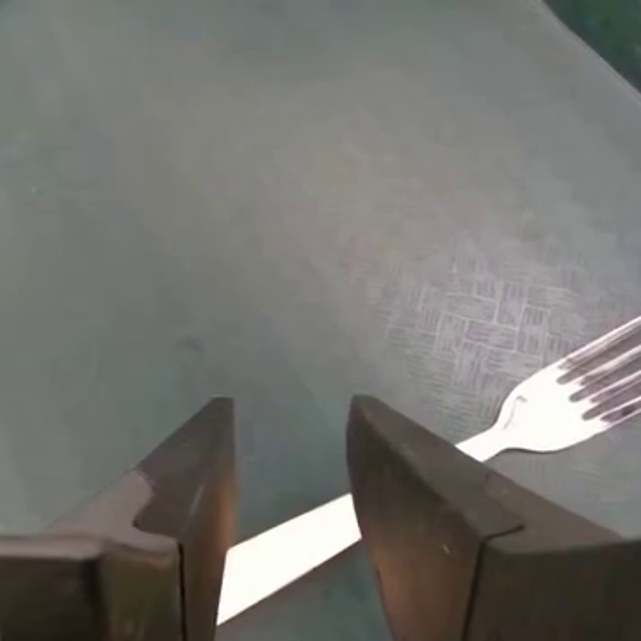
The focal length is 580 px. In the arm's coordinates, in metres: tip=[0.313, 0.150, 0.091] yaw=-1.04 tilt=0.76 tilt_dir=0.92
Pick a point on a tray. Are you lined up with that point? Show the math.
Tray: at (161, 203)
Spot straight below the gripper: (365, 469)
Offset right in the picture ≈ -0.081 m
Offset up in the picture ≈ 0.116 m
Picture right, in the arm's axes = (cos(yaw), sin(yaw)) = (cos(-1.04), sin(-1.04)) = (0.506, -0.862)
Picture up, in the arm's axes = (-sin(yaw), cos(yaw)) = (0.862, 0.506)
Move = offset right · picture right + offset up · picture up = -0.081 · (0.506, -0.862) + 0.116 · (0.862, 0.506) = (0.059, 0.129) m
New position = tip + move = (0.313, 0.150) + (0.059, 0.129) = (0.372, 0.279) m
Distance to move = √(0.059² + 0.129²) = 0.142 m
Lined up (within 0.02 m)? 0.142 ≥ 0.02, so no
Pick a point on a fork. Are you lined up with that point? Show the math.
Fork: at (563, 406)
Spot straight below the gripper: (365, 469)
Offset right in the picture ≈ 0.064 m
Offset up in the picture ≈ 0.018 m
Picture right, in the arm's axes = (cos(yaw), sin(yaw)) = (cos(-1.04), sin(-1.04)) = (0.506, -0.862)
Picture up, in the arm's axes = (-sin(yaw), cos(yaw)) = (0.862, 0.506)
Move = offset right · picture right + offset up · picture up = 0.064 · (0.506, -0.862) + 0.018 · (0.862, 0.506) = (0.048, -0.046) m
New position = tip + move = (0.313, 0.150) + (0.048, -0.046) = (0.361, 0.104) m
Distance to move = √(0.048² + (-0.046)²) = 0.066 m
Lined up (within 0.02 m)? 0.066 ≥ 0.02, so no
